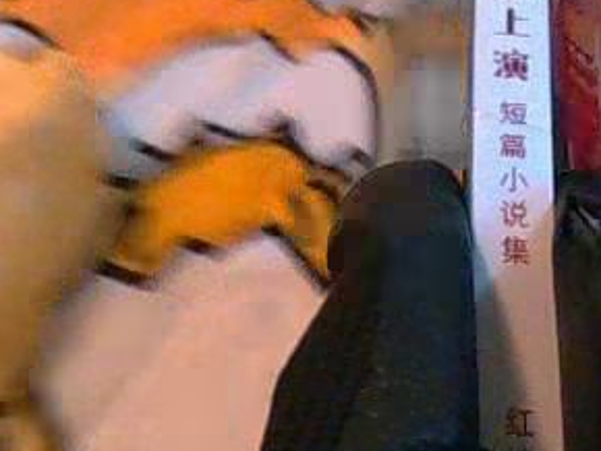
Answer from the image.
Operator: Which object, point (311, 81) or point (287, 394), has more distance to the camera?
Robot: Point (311, 81), it's more distant.
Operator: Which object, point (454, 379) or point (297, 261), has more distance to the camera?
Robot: Point (297, 261), it's more distant.
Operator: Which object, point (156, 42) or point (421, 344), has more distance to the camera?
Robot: Point (156, 42), it's more distant.
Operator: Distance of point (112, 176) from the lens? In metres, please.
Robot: That's 0.356 metres.
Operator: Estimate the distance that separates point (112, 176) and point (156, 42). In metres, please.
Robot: Roughly 0.092 metres.
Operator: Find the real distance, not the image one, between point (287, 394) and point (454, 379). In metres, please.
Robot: Straight line: 0.014 metres.
